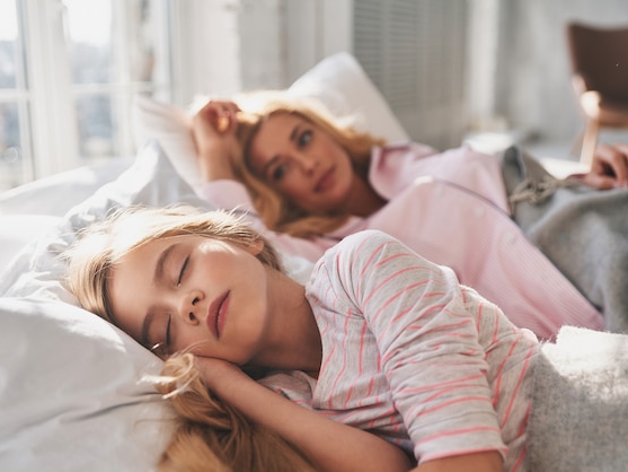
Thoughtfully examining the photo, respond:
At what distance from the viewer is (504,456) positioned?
749 millimetres

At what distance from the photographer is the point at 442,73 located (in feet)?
13.0

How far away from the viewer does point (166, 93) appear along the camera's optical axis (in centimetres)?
254

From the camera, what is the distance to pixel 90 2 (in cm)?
220

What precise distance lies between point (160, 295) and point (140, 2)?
5.65ft

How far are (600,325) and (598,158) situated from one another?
0.45 meters

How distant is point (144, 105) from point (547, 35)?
16.9 feet

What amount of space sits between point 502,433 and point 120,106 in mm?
1924

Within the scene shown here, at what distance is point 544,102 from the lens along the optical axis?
6.22m

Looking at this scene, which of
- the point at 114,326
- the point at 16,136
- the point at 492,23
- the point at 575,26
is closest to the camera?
the point at 114,326

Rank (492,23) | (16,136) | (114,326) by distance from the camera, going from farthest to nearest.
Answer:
1. (492,23)
2. (16,136)
3. (114,326)

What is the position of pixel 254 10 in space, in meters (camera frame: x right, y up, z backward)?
(-0.22, 0.82, -2.58)

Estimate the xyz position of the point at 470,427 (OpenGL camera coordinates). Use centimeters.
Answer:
(16, -20, -73)

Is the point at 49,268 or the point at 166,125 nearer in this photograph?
the point at 49,268

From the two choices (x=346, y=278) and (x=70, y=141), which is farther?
(x=70, y=141)

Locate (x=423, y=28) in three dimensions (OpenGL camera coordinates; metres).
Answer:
(0.56, 1.06, -3.66)

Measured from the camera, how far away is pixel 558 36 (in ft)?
19.8

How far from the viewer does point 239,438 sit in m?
0.81

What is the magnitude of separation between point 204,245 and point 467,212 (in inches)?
31.5

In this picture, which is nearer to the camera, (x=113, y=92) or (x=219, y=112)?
(x=219, y=112)

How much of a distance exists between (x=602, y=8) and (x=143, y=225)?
5757 millimetres

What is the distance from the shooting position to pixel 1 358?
29.8 inches

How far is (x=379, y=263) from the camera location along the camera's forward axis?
891mm
